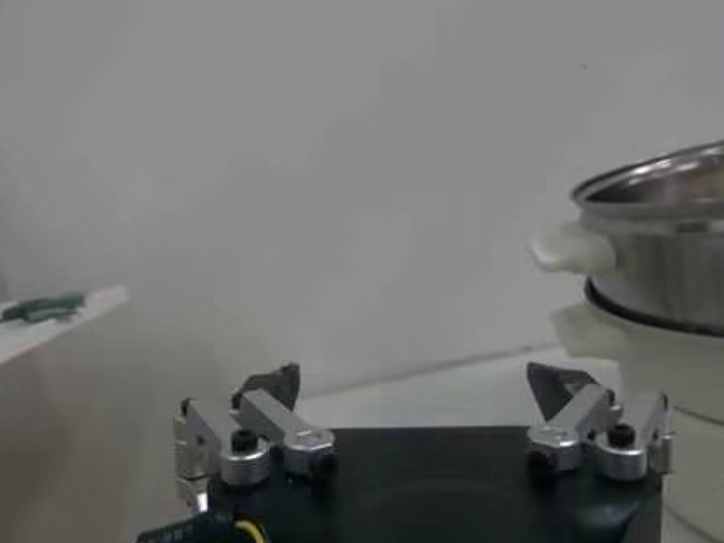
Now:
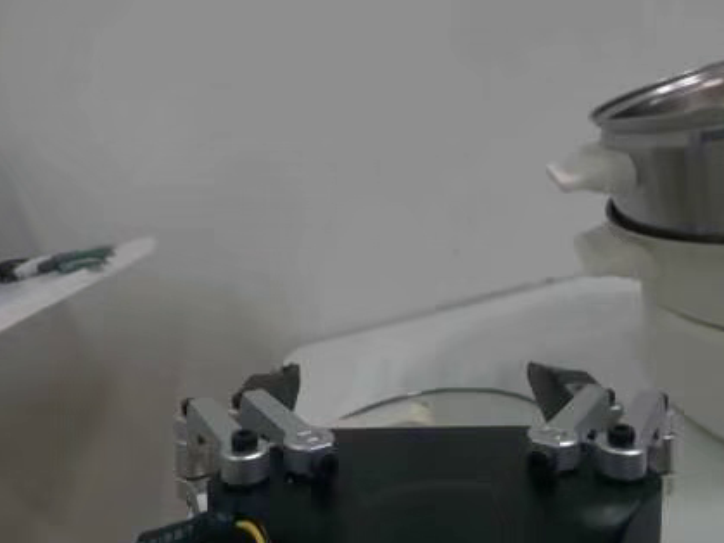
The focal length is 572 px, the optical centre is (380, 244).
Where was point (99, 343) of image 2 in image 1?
[60, 392]
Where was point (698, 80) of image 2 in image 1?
[674, 163]
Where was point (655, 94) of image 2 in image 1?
[634, 174]
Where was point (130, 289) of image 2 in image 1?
[98, 338]
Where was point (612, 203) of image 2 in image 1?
[591, 282]
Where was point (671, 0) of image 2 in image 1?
[647, 83]
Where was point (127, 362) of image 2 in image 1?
[88, 413]
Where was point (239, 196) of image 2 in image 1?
[217, 248]
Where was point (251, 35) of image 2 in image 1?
[240, 91]
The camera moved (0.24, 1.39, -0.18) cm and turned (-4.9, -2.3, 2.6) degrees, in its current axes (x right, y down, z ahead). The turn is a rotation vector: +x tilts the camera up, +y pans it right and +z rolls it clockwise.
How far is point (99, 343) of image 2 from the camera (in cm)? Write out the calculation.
Same point in image 1: (60, 392)
Lens distortion: small
With the camera's turn undone = (60, 392) rotated by (4.9, 2.3, -2.6) degrees = (101, 352)
Disparity in y = 352 - 343 = 9 px, too small to triangulate
Estimated depth: about 84.8 cm
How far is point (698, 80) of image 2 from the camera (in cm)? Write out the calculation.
Same point in image 1: (674, 163)
Lens distortion: small
With the camera's turn undone = (674, 163) rotated by (4.9, 2.3, -2.6) degrees = (704, 96)
Disparity in y = 96 - 80 = 16 px
Pixels from centre = 96 - 244 = -148 px
Depth = (focal length * move down - pixels from centre * move ahead) / disparity = (572 * 1.39 - (-148) * (-0.18)) / 16 = (795.08 - 26.64) / 16 = 768.44 / 16 = 48.0 cm
